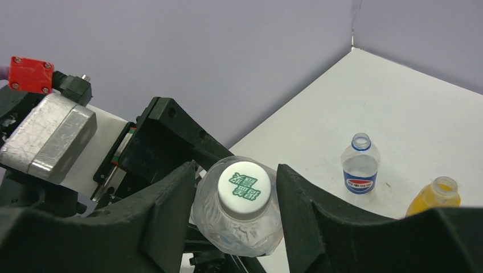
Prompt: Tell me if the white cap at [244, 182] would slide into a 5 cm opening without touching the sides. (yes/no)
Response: yes

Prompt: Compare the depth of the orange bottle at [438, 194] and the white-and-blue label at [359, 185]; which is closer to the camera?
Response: the orange bottle

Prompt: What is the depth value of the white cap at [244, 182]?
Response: roughly 13 cm

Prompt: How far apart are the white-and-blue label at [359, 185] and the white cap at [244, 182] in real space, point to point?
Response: roughly 44 cm

